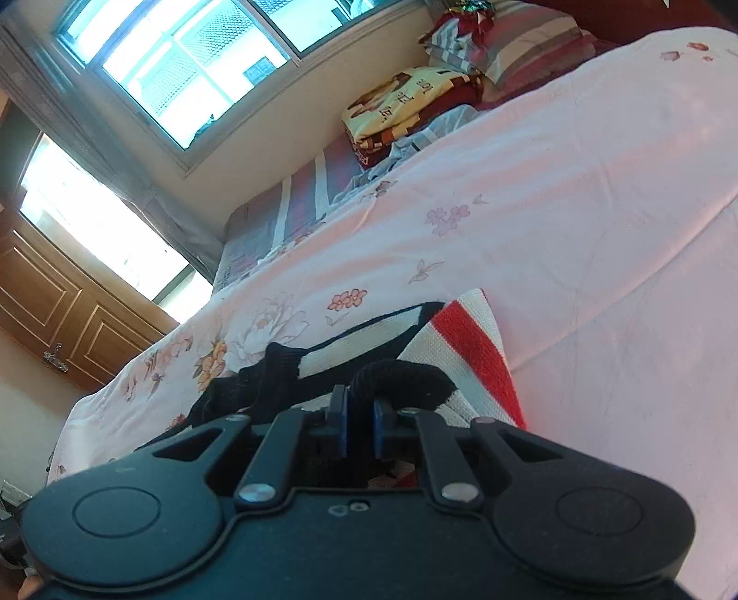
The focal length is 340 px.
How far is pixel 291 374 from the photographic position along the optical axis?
277mm

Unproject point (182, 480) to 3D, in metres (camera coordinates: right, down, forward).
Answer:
(-0.036, 0.033, 0.056)

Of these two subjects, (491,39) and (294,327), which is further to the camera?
(491,39)

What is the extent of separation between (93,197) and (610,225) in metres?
3.25

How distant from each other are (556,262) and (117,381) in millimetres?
778

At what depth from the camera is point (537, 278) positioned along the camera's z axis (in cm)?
20.1

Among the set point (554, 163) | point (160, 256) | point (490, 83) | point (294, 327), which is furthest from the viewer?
point (160, 256)

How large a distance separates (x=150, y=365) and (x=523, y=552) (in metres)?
0.60

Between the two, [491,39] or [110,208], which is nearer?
[491,39]

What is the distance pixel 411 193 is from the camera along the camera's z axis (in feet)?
1.10

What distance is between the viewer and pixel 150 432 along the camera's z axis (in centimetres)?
39.1

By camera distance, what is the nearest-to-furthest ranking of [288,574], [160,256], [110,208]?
[288,574] < [110,208] < [160,256]

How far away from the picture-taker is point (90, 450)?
508 mm

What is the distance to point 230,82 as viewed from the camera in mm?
1512

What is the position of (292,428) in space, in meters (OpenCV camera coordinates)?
(-0.018, 0.030, 0.085)

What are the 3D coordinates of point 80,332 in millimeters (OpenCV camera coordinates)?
(-1899, 125, 1737)

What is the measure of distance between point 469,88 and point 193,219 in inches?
62.74

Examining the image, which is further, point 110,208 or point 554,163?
point 110,208

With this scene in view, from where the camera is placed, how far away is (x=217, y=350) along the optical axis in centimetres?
39.3

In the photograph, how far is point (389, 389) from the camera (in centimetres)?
13.3

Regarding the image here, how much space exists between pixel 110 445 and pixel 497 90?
4.563 ft

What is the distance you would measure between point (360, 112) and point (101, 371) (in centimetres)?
219.0

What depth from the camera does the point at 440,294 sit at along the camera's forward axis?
0.24m
